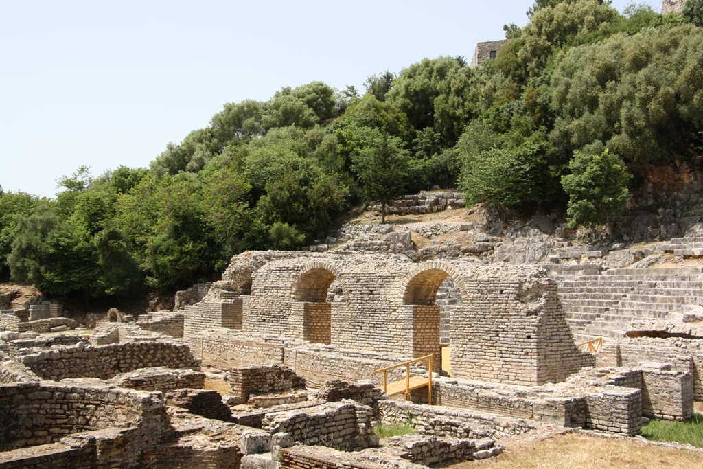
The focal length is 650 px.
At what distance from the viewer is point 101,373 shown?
1029 cm

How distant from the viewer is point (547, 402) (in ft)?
30.6

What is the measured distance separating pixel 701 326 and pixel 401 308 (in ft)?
20.9

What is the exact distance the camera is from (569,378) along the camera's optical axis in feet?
35.9

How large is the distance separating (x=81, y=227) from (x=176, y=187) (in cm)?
619

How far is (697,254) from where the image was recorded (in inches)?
797

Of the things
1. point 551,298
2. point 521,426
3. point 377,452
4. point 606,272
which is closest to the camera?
point 377,452

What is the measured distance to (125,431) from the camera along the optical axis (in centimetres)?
700

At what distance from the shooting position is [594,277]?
2014 cm

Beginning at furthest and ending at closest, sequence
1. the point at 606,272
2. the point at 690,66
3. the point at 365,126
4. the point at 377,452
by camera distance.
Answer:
1. the point at 365,126
2. the point at 690,66
3. the point at 606,272
4. the point at 377,452

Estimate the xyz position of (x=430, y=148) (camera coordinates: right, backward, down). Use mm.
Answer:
(4667, -38406, -5051)

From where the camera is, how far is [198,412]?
891 cm

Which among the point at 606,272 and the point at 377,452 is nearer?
the point at 377,452

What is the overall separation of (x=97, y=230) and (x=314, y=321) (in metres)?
20.3

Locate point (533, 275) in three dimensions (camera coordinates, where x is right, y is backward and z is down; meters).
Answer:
(3.23, -11.61, 0.73)

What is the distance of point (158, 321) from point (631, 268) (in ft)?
49.5

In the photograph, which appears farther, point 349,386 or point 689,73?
point 689,73

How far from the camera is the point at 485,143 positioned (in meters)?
32.4

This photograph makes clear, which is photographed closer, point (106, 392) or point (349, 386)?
point (106, 392)

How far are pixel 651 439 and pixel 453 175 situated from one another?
27.7 m

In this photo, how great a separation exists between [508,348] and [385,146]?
21.7 meters

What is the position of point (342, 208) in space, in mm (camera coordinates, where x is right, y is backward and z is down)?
(-433, -32938, -1317)

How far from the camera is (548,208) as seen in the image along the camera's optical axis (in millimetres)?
29469
